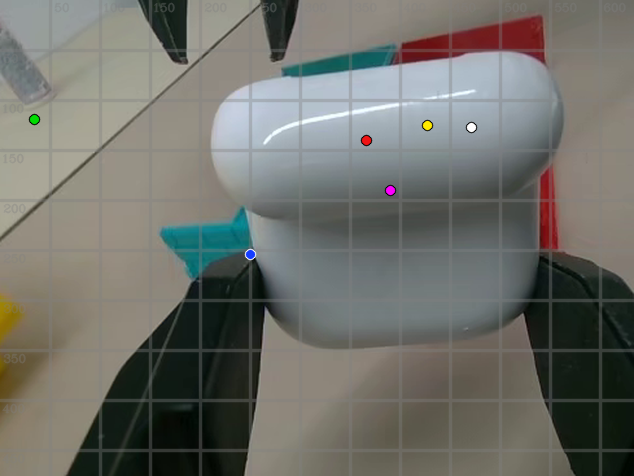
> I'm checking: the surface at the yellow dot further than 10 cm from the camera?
no
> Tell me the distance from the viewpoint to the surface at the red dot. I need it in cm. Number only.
6.9
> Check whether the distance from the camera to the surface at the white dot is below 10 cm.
yes
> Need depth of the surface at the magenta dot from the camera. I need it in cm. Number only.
7.1
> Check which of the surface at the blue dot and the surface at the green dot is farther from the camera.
surface at the green dot
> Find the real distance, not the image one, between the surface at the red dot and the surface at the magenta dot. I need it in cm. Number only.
0.8
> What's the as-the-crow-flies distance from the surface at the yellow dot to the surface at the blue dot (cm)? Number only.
4.3
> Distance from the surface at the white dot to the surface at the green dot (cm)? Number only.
53.8
